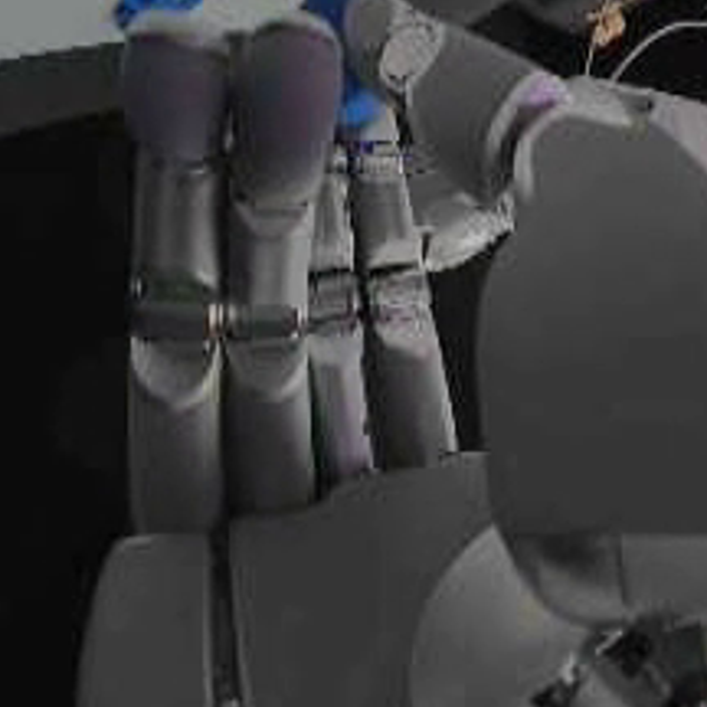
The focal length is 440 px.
Query: How far from the camera would you say the surface at [436, 1] is? No need to be exact.
Result: Somewhere near 19 inches.
Query: Of the two, the surface at [702, 135] and the surface at [96, 73], which one is farther back?
Result: Looks like the surface at [96, 73].
Query: Work out whether the surface at [211, 8] or the surface at [73, 18] is the more distant one.
Result: I'd go with the surface at [211, 8].
Query: Estimate the distance that separates the surface at [73, 18] and the surface at [211, 8]. No need to be exact.
Result: It's about 4 inches.
Query: Let me check the distance from the surface at [436, 1] to the surface at [702, 135]. No need to be exact.
Result: Best guess: 15 inches.
